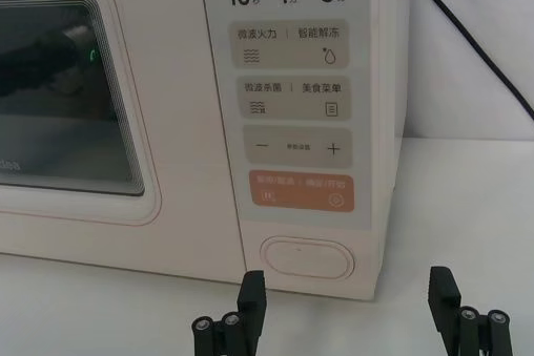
Operator: How long is the button at column 289, row 256, measured along its longest visible side?
a: 3.8 centimeters
b: 2.5 centimeters
c: 1.7 centimeters
d: 5.7 centimeters
Robot: d
